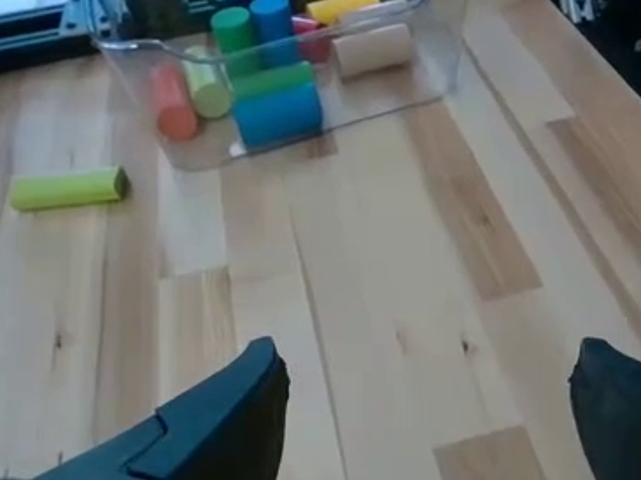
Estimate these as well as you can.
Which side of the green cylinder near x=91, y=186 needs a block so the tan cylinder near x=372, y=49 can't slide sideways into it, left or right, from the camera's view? right
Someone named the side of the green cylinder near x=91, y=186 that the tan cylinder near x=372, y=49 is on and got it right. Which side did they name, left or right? right
